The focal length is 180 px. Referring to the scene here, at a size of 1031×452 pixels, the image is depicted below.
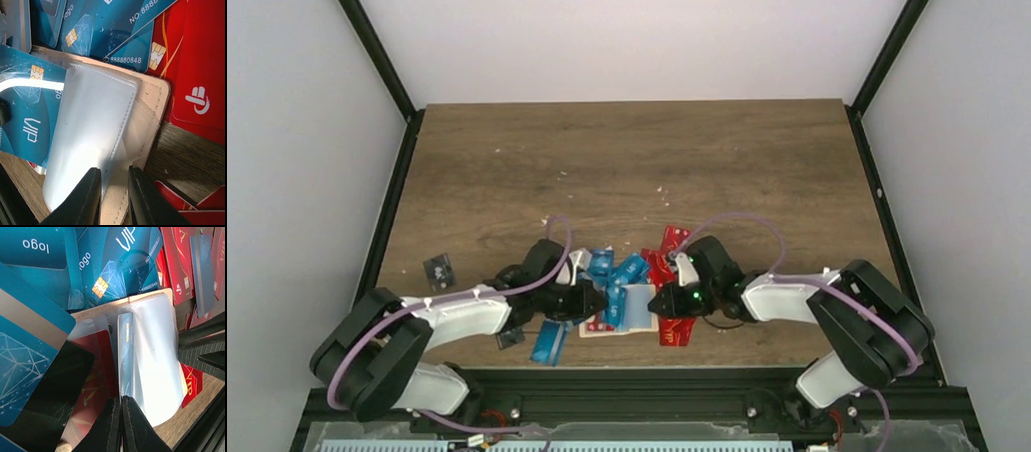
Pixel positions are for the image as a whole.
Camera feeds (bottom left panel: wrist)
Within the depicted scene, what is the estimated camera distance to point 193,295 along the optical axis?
0.196 meters

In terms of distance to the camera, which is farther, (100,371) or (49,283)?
(100,371)

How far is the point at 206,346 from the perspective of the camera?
0.475 ft

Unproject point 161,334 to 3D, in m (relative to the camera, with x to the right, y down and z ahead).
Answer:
(0.039, -0.004, 0.146)

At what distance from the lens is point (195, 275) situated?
191 millimetres

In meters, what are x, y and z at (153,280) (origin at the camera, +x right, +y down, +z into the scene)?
(0.033, -0.048, 0.147)

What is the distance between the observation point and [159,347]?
14.6cm

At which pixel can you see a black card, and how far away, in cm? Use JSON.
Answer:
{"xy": [57, 386], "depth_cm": 9.4}

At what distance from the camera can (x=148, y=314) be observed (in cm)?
13.7

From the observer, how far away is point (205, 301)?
211mm

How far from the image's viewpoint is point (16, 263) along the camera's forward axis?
83 mm

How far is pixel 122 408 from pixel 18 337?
5.3 cm

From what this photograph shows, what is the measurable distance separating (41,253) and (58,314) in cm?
3.1

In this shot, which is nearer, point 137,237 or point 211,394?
point 137,237

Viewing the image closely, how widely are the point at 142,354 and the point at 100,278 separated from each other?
2.39 inches

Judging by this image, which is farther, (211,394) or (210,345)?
(211,394)

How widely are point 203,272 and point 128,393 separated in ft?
0.550

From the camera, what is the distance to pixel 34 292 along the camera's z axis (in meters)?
0.080
